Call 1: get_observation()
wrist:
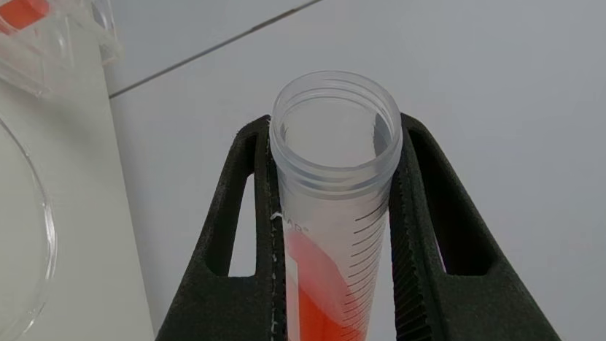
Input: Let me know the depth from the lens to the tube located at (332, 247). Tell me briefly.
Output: Looks like 11.9 cm.
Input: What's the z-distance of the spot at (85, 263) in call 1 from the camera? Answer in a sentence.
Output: It's 31.9 cm away.
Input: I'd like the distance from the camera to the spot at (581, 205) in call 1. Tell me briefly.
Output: Maybe 33.0 cm.
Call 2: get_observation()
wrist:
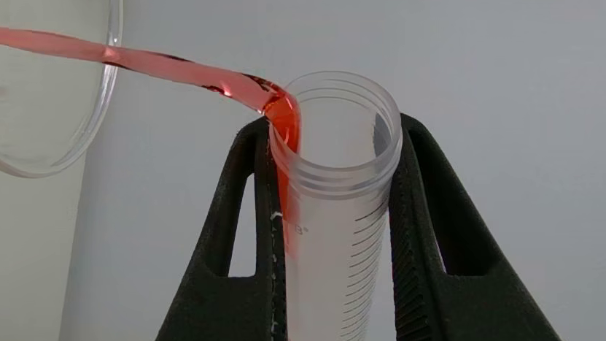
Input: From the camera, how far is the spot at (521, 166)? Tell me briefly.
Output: Close to 37.1 cm.
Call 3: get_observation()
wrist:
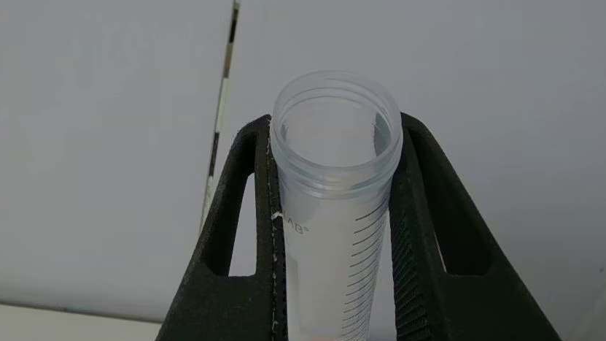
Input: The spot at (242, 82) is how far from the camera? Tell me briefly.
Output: 33.6 cm, roughly.
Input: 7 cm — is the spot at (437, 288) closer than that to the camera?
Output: No
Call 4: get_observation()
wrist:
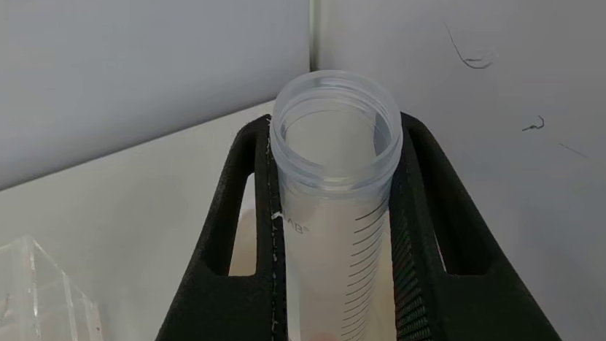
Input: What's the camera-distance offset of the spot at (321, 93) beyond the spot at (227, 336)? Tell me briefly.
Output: Close to 4.9 cm.
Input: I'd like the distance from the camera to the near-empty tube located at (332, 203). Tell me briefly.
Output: 10.8 cm.
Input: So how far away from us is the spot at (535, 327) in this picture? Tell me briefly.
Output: Approximately 7.2 cm.
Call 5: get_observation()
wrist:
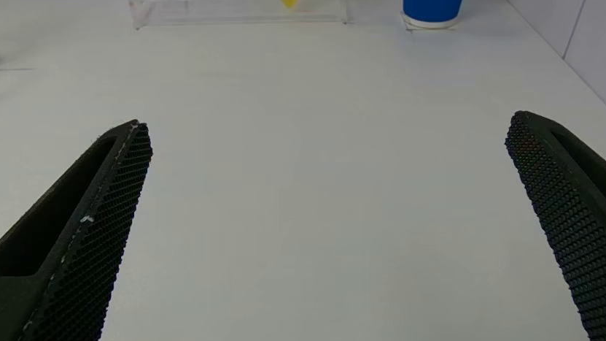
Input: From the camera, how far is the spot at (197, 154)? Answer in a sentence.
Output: The depth is 34.0 cm.
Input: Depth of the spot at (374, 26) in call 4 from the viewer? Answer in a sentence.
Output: I'd say 26.6 cm.
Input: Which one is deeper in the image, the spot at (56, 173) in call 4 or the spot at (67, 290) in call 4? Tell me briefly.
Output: Probably the spot at (56, 173) in call 4.
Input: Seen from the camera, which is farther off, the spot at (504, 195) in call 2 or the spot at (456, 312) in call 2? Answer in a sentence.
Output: The more distant is the spot at (504, 195) in call 2.
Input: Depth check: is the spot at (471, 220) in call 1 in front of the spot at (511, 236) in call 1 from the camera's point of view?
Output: Yes
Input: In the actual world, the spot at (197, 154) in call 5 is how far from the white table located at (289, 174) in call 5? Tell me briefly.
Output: roughly 7.0 cm
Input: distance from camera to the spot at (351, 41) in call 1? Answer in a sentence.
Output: I'd say 40.8 cm.
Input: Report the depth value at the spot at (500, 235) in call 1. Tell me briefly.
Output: 33.9 cm.
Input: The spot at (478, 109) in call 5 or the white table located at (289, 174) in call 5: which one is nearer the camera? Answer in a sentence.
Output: The white table located at (289, 174) in call 5 is closer to the camera.
